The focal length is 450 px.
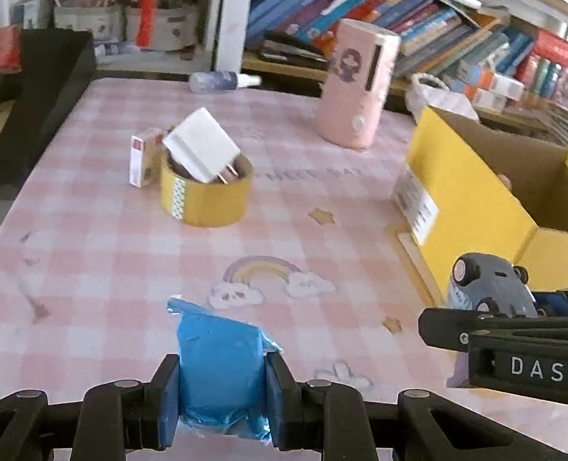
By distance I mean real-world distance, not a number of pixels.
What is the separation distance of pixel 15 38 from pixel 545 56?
3.549 ft

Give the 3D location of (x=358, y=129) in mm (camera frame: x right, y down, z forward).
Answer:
(101, -134, 581)

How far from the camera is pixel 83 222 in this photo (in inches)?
14.23

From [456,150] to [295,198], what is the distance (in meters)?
0.170

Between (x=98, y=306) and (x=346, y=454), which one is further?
(x=98, y=306)

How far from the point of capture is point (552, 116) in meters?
0.831

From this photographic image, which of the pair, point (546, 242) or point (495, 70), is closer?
point (546, 242)

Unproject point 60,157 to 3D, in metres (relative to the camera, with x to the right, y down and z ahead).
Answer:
(-0.240, -0.083, 0.441)

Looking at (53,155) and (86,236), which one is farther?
(53,155)

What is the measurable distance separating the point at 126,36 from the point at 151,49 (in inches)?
2.29

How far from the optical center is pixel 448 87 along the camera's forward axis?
82.8cm

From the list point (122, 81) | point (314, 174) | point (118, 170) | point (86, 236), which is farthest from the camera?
point (122, 81)

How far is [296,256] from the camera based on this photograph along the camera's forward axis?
38.6 centimetres

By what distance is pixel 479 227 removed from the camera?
1.113 feet

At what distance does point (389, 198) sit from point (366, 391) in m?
0.272

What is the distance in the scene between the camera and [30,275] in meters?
0.299

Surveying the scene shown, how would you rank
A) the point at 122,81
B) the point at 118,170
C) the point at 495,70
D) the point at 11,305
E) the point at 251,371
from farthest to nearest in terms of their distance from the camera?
the point at 495,70
the point at 122,81
the point at 118,170
the point at 11,305
the point at 251,371

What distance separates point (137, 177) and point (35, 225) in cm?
11.0

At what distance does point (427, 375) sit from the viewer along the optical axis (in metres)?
0.307

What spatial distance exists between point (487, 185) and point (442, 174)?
72 mm

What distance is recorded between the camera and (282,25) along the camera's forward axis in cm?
74.9

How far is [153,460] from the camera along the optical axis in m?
0.240

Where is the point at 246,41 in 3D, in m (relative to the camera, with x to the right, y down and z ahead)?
(-0.060, -0.338, 0.753)
